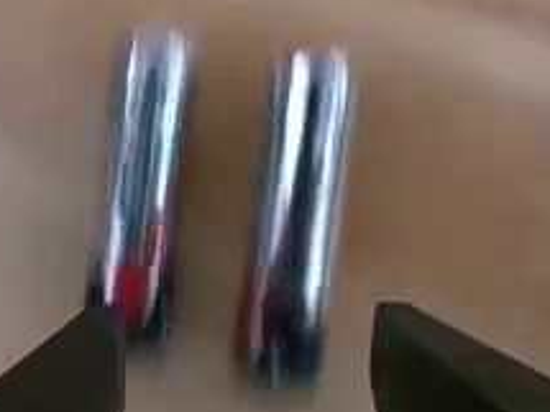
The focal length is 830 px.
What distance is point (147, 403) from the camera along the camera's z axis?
146 millimetres

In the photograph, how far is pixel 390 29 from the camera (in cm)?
13.8

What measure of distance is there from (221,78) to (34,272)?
0.157 ft

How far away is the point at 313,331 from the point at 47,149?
55mm

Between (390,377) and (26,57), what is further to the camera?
(26,57)

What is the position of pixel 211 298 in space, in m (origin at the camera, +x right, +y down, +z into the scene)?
(-0.011, 0.016, 0.144)

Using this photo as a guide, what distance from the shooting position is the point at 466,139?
139mm

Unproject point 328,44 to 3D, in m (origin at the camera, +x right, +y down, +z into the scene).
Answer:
(0.008, -0.027, 0.139)

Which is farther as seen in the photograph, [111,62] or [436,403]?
[111,62]

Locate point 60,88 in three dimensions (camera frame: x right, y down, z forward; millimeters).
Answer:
(-38, -21, 142)

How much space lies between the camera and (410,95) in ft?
0.455

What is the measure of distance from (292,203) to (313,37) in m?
0.028

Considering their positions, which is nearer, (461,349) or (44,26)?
(461,349)

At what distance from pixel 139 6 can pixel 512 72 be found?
0.203ft

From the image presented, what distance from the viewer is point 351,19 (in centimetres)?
13.8

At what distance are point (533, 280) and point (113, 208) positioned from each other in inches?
2.73

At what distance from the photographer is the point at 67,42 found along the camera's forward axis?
0.462 feet

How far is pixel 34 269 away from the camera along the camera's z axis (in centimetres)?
14.5

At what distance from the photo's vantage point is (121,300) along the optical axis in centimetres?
13.6

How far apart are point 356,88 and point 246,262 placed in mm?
34

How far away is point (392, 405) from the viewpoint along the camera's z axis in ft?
0.323
